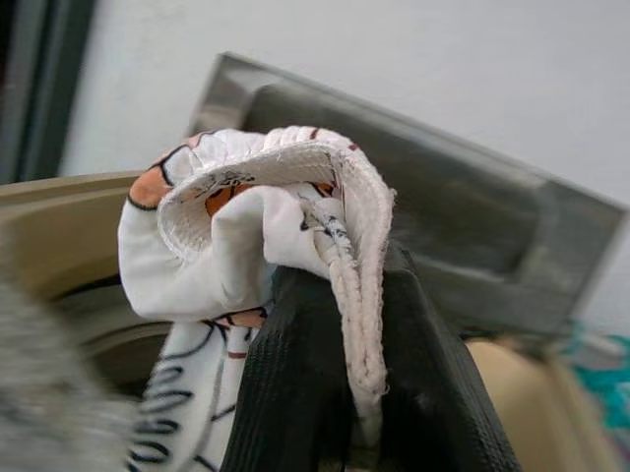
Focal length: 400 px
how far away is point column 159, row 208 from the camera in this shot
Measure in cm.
10.1 cm
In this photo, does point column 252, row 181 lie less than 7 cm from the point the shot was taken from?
no
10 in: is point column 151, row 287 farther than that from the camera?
no
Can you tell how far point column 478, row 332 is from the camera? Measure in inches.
15.7 in
